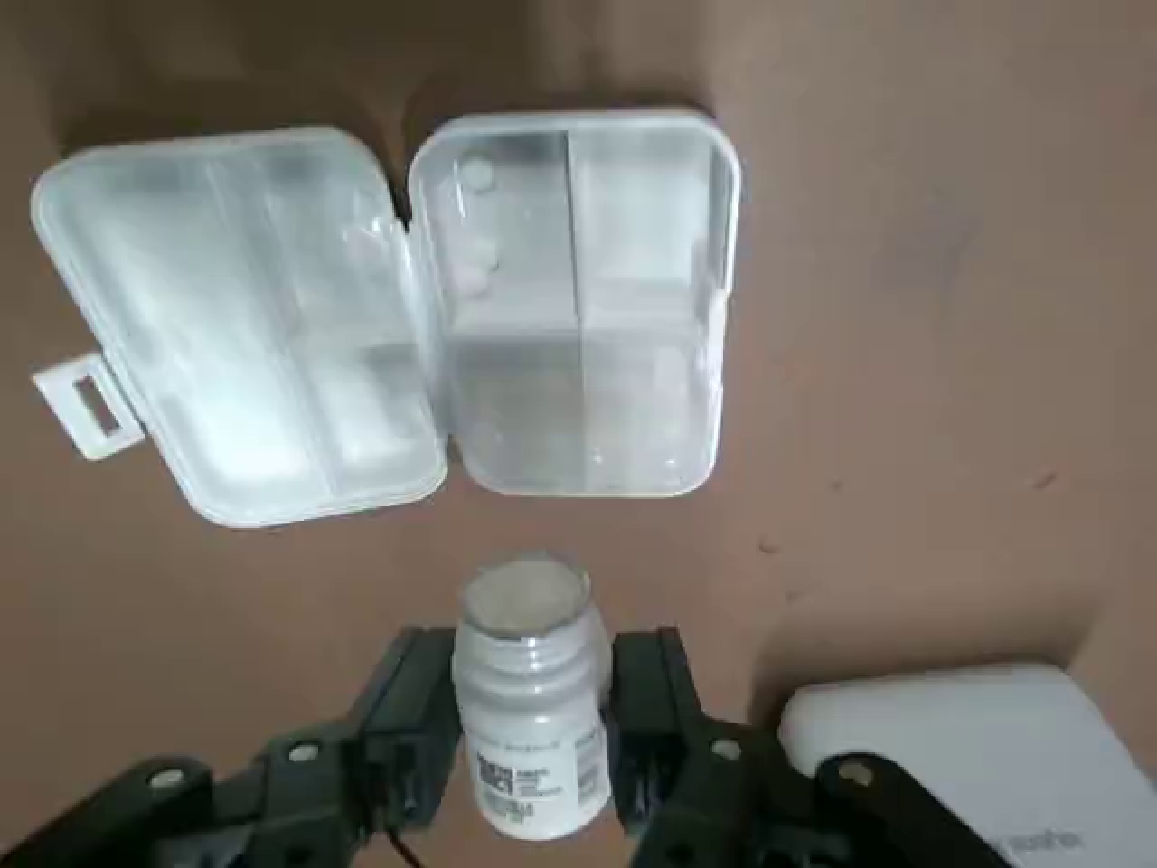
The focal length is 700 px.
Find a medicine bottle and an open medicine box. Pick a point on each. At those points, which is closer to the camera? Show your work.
Medicine bottle: at (525, 707), depth ≈ 11.6 cm
Open medicine box: at (583, 308), depth ≈ 17.8 cm
Depths: 11.6 < 17.8
Closer: medicine bottle
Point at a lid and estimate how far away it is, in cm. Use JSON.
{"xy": [235, 324], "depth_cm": 17.6}
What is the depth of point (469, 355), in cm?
18.7
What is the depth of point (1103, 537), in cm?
27.7
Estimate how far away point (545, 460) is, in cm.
20.9
